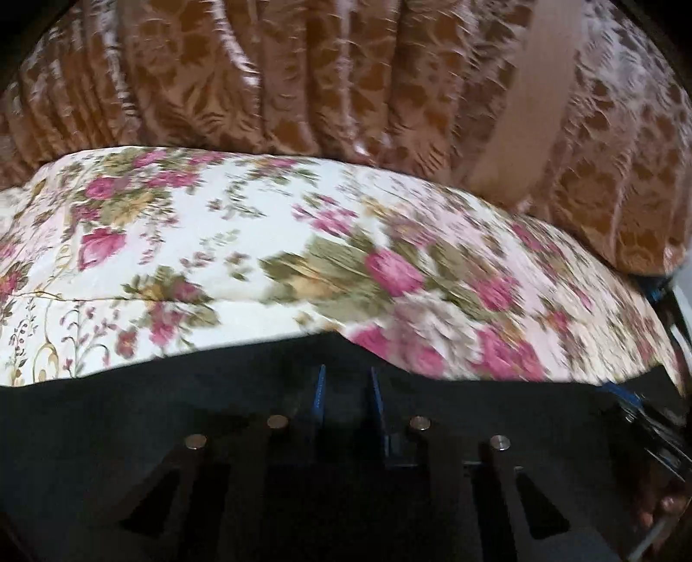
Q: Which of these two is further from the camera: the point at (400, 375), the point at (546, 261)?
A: The point at (546, 261) is deeper.
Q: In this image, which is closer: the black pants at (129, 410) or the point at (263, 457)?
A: The point at (263, 457) is in front.
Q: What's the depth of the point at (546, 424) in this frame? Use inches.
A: About 4.9 inches.
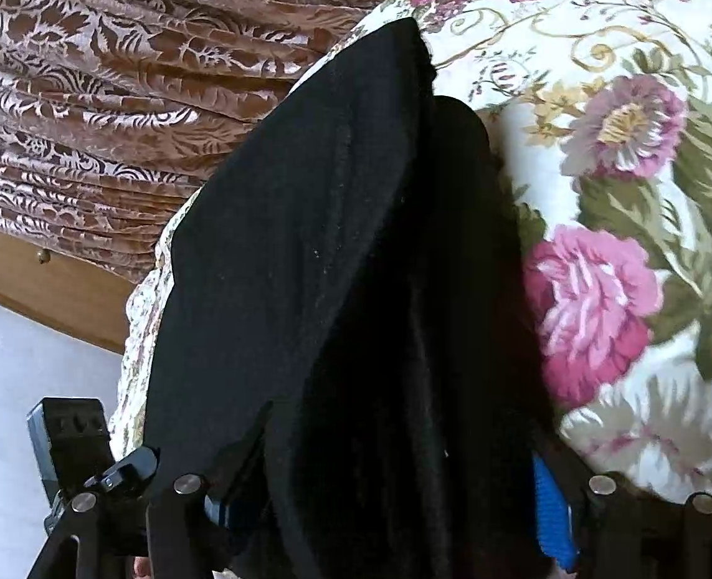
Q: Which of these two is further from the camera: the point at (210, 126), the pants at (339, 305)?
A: The point at (210, 126) is deeper.
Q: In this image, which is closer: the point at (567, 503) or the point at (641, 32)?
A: The point at (567, 503) is in front.
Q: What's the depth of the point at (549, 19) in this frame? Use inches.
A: About 6.4 inches.
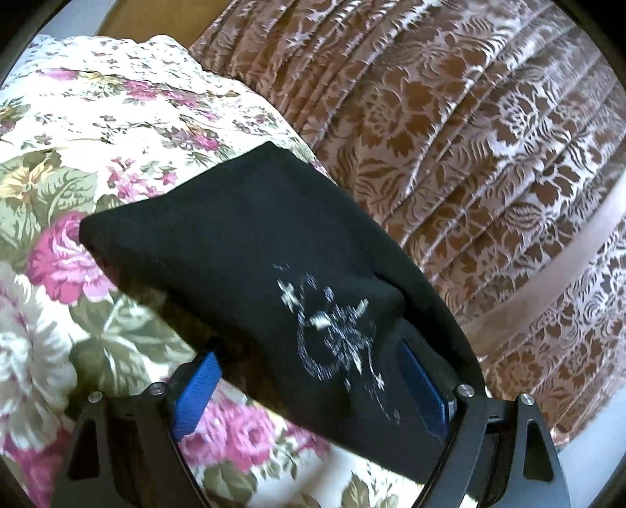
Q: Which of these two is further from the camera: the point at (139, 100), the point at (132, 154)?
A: The point at (139, 100) is deeper.
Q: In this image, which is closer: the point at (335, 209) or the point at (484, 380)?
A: The point at (335, 209) is in front.
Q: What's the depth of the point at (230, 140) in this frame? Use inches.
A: About 10.4 inches.
